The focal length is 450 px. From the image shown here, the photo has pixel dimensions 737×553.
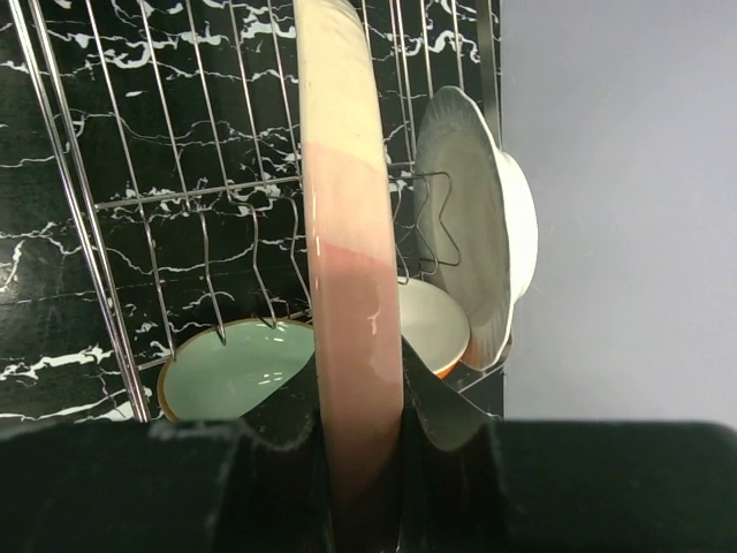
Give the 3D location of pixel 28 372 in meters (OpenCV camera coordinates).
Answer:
(-0.220, 0.058, 0.284)

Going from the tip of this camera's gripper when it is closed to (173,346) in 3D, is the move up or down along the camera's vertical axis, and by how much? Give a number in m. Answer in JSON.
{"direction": "down", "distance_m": 0.029}

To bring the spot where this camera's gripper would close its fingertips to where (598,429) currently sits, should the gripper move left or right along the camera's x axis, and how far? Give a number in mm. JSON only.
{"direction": "right", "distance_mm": 19}

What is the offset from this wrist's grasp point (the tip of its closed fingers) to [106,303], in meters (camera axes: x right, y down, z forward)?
(-0.181, -0.004, 0.158)

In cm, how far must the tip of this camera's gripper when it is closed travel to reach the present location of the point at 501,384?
50.7

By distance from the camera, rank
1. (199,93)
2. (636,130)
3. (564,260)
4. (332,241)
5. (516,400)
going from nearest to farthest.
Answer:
(332,241) < (199,93) < (636,130) < (564,260) < (516,400)

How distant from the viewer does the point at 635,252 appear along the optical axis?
0.46 meters

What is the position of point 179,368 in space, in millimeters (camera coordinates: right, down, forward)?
(-134, 60, 309)

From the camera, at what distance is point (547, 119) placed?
0.51 m

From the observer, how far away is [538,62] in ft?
1.67

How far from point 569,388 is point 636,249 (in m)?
0.18

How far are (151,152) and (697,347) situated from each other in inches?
19.79

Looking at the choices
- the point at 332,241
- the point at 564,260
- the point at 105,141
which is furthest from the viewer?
the point at 564,260

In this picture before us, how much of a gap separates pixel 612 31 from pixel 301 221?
361 mm

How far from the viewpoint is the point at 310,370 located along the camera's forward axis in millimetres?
106

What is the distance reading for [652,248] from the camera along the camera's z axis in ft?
1.46

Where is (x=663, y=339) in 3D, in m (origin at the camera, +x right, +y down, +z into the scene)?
(0.292, 0.058, 0.448)

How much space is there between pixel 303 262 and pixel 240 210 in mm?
72

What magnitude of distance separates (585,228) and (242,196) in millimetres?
365

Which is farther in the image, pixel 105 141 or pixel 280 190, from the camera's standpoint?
pixel 280 190

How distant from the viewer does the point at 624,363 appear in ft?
1.59

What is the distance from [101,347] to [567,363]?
1.580 feet

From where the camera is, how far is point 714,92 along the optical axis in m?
0.39

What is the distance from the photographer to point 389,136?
44.6 centimetres

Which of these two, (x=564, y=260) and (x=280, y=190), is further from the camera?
(x=564, y=260)

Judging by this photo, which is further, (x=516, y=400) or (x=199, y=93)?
(x=516, y=400)

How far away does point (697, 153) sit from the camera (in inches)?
15.84
